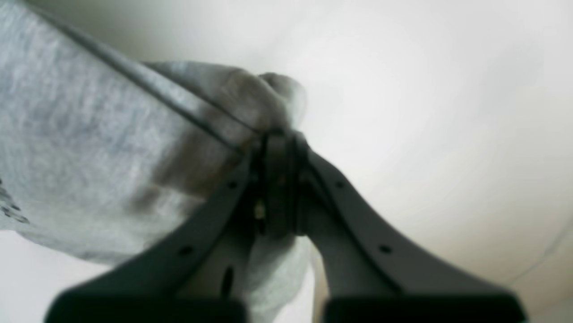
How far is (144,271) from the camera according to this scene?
1.99 inches

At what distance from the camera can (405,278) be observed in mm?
49

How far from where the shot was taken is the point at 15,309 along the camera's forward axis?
0.32 metres

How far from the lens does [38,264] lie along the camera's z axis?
35.1 cm

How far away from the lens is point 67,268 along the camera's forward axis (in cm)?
37.0
